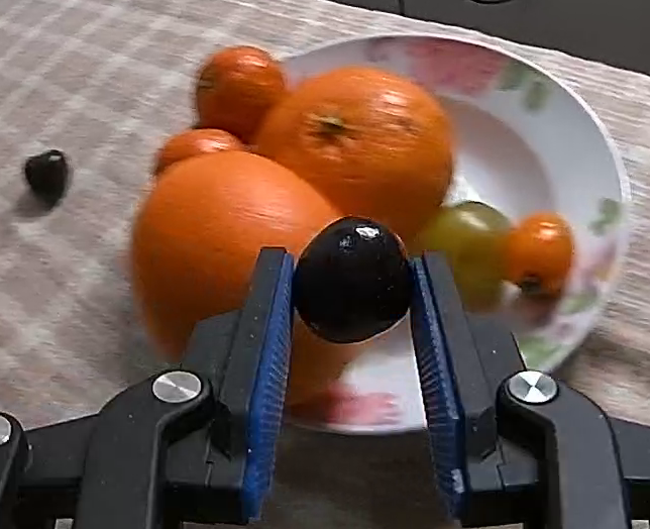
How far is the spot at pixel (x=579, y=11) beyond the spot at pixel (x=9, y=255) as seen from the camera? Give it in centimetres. 26.3
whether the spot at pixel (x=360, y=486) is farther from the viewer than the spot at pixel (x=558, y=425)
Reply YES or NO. YES.
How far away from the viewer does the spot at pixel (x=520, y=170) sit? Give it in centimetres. 23.7
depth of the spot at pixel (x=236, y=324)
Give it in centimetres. 10.3
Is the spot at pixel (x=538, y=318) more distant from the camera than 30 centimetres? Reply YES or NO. NO.
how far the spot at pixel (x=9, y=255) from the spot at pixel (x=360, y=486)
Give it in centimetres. 19.7
